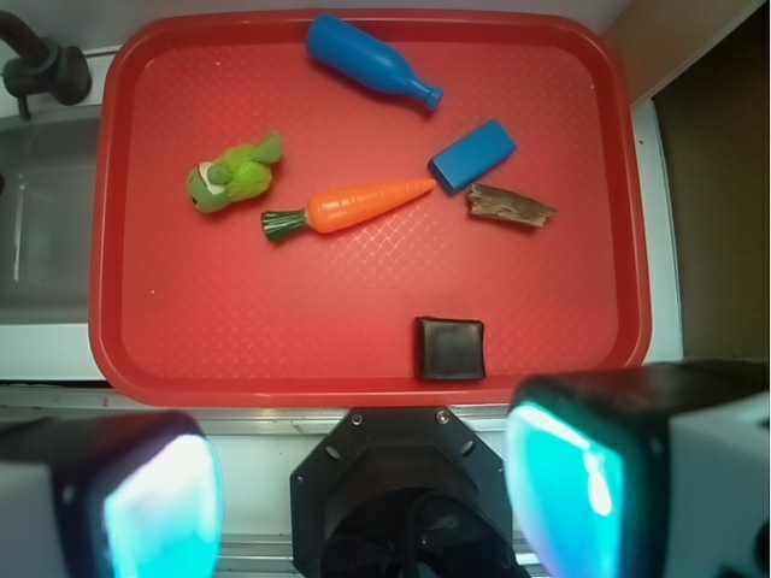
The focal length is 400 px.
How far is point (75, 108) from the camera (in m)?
0.30
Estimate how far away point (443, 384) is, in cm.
27.3
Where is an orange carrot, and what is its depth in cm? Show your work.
Position in the image: (351, 207)
Opposite edges: (262, 229), (435, 186)
Size in the image = √((435 − 262)² + (229 − 186)²) = 178 px
Physical size ≈ 12.7 cm
Depth = focal length × physical size ÷ size in the image = 400 × 12.7 ÷ 178 = 28.5 cm
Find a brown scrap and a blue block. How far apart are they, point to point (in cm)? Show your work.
Brown scrap: pixel (510, 205), depth ≈ 28.3 cm
Blue block: pixel (471, 154), depth ≈ 29.0 cm
Gap in the image plane ≈ 4.7 cm
Depth gap = 29.0 − 28.3 = 0.7 cm
Straight-line distance = √(gap in the image plane² + depth gap²) = √(4.7² + 0.7²) = 4.8 cm
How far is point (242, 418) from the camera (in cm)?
27.6
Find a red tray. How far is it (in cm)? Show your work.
Position in the image: (301, 325)
Opposite edges: (95, 213), (640, 204)
Size in the image = √((640 − 95)² + (213 − 204)²) = 545 px
Physical size ≈ 40.2 cm
Depth = focal length × physical size ÷ size in the image = 400 × 40.2 ÷ 545 = 29.5 cm
